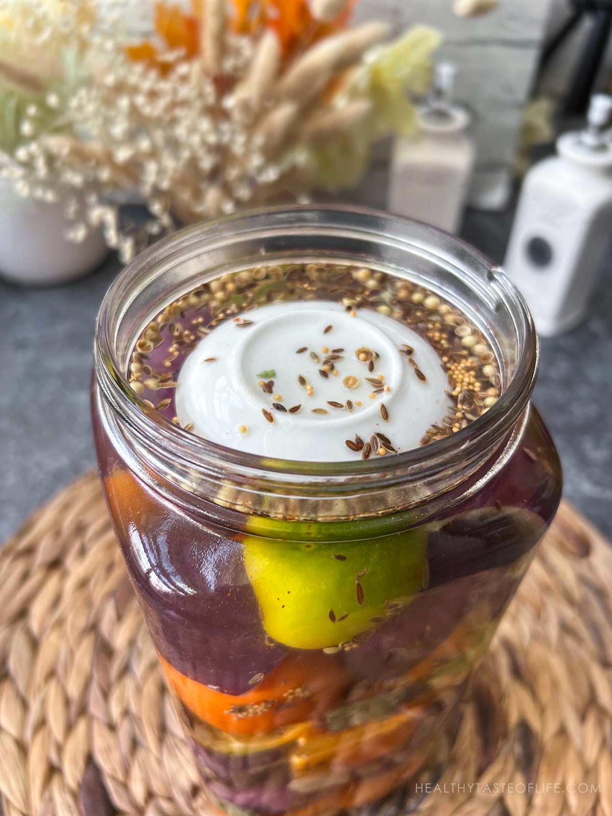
Operator: what is distance of the green pepper located at (333, 583) to the camera
Robot: 29.8 centimeters.
